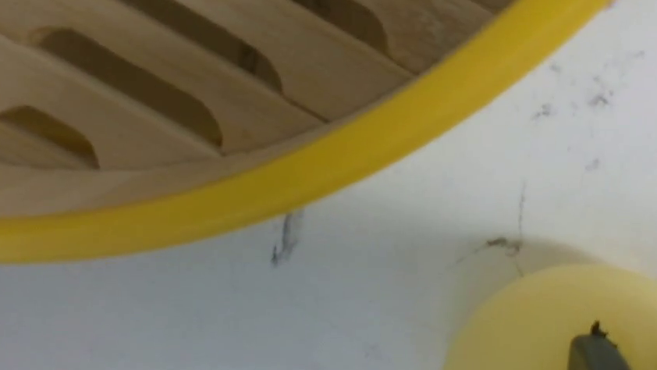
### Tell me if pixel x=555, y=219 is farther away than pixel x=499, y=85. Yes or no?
Yes

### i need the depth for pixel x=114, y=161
Maybe 4.9 in.

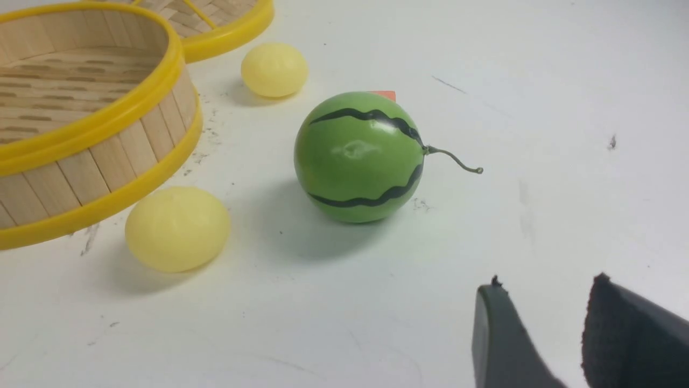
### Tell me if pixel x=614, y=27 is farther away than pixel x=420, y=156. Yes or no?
Yes

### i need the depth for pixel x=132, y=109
Maybe 11.6 in.

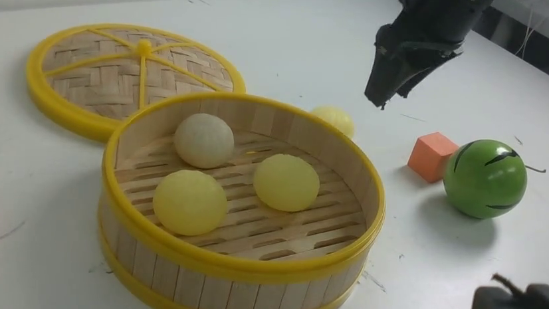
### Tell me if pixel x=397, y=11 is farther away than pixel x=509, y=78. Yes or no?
Yes

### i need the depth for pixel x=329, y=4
Maybe 42.2 in.

